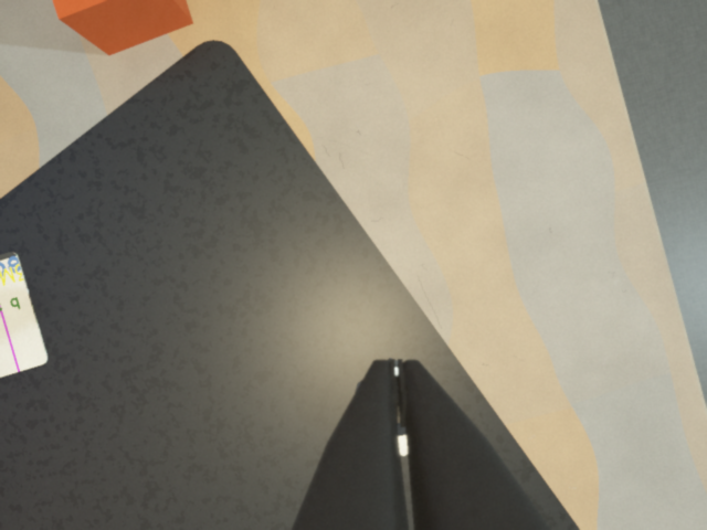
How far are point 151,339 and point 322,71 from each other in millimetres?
142

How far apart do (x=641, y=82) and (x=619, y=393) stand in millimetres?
907

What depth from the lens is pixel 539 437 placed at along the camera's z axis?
21.7cm

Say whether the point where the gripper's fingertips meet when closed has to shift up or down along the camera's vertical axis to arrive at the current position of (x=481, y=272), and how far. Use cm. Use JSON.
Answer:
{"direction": "up", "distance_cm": 2.5}

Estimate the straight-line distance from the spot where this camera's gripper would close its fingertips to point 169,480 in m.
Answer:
0.153

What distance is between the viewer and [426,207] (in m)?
0.219

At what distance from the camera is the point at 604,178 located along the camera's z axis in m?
0.213

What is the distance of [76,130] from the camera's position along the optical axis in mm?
231

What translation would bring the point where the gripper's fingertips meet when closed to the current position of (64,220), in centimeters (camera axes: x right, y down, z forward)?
(-14.4, -4.8, 10.0)

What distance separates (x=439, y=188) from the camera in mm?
219

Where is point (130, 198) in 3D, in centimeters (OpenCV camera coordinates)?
(-10.1, -3.0, 22.9)

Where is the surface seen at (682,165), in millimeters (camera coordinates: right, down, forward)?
(597, -182, 918)

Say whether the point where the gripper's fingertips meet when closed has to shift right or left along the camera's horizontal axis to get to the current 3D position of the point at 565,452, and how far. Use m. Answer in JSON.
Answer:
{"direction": "right", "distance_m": 0.079}

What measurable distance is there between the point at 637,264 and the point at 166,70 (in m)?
0.223

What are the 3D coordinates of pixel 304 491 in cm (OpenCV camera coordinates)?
(-2.2, 10.1, 22.4)

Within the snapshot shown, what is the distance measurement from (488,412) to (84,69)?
0.238m

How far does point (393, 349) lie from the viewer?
22.1 cm

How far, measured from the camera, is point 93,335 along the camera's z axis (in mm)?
231

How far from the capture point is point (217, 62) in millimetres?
226

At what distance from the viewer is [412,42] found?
0.219 metres

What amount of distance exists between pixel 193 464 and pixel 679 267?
0.964 metres

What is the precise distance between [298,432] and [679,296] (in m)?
0.931
